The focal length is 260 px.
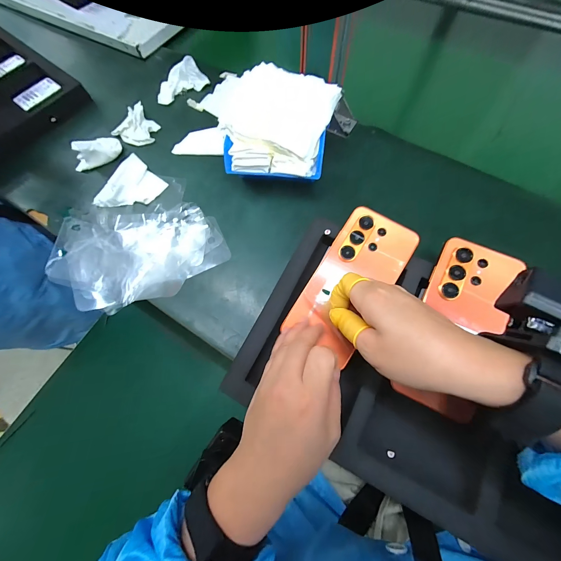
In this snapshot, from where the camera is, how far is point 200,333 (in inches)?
11.81

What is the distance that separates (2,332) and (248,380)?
0.622m

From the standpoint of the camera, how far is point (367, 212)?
11.26 inches

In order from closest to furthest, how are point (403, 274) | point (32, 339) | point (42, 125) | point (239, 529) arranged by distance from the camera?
point (239, 529), point (403, 274), point (42, 125), point (32, 339)

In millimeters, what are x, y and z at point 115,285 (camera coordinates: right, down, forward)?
(-196, 6, 305)

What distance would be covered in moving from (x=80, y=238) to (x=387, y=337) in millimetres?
355

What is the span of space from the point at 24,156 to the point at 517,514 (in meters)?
0.722

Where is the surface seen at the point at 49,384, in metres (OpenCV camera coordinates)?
(-0.473, 0.213, 0.525)

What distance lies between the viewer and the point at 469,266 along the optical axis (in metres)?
0.263

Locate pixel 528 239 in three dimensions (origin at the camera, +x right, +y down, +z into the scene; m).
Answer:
(0.306, -0.050, 0.316)

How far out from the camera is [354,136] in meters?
0.385

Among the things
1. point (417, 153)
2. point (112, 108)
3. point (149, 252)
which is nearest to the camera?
point (149, 252)

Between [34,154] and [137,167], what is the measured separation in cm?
17.7

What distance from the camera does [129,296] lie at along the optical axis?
0.307 metres

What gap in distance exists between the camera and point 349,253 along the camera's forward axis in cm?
28.1

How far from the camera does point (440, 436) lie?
23.8cm

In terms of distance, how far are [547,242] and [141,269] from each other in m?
0.501

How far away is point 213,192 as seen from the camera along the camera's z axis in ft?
1.202

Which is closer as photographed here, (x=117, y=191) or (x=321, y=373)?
(x=321, y=373)

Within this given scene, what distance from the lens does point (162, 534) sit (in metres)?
0.175

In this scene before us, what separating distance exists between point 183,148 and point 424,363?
42.6 cm

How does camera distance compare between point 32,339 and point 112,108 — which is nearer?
point 112,108

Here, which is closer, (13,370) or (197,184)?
(197,184)
